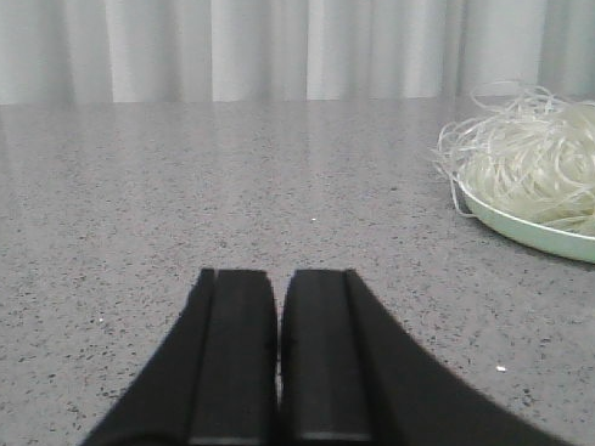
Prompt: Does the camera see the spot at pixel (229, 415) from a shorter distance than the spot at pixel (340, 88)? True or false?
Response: True.

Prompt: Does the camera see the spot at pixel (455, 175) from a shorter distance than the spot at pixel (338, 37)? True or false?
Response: True.

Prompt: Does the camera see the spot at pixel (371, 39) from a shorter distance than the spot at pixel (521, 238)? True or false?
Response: False.

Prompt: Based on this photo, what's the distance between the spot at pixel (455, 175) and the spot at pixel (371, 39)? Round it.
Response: The estimated distance from the spot at pixel (371, 39) to the spot at pixel (455, 175) is 40 cm.

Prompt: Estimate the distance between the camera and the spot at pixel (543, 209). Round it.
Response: In this image, the depth of the spot at pixel (543, 209) is roughly 37 cm.

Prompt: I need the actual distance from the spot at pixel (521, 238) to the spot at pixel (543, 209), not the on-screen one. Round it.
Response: The 3D distance between the spot at pixel (521, 238) and the spot at pixel (543, 209) comes to 2 cm.

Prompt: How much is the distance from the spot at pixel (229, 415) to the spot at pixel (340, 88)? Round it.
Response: The straight-line distance between the spot at pixel (229, 415) and the spot at pixel (340, 88) is 75 cm.

